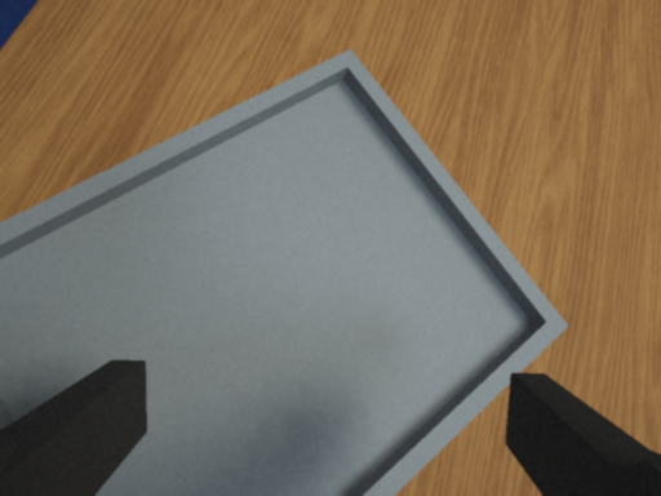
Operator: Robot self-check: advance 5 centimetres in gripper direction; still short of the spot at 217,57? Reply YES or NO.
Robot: YES
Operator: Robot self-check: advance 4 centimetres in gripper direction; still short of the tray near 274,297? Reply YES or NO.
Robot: YES
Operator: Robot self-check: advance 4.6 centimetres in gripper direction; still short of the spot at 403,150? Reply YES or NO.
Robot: YES
